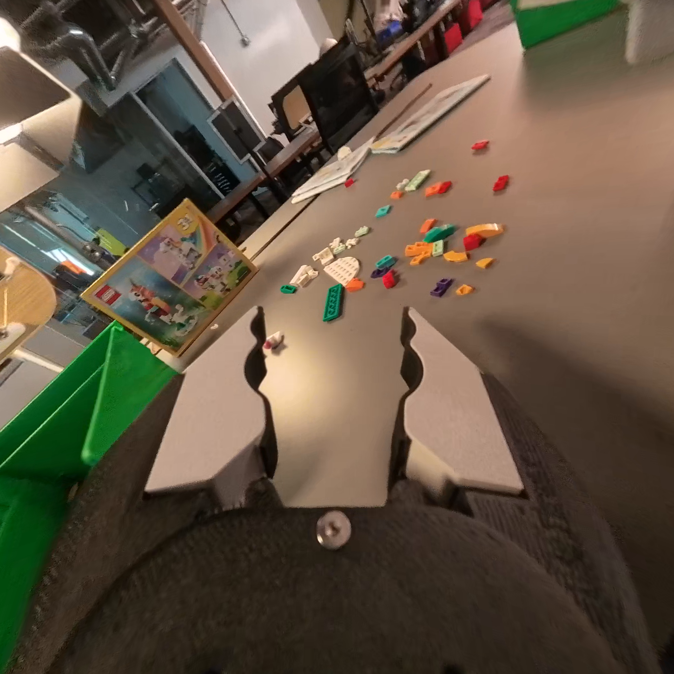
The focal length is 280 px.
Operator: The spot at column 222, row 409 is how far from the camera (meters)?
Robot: 0.078 meters.
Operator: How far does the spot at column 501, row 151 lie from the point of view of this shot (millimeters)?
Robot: 289 millimeters.
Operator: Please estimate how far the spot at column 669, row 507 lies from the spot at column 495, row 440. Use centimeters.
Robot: 7.9 centimeters.
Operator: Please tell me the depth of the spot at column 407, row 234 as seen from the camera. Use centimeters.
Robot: 29.1 centimeters.
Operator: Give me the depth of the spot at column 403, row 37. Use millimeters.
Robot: 2802 millimeters.
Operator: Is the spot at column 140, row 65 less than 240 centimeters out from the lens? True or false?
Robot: False.
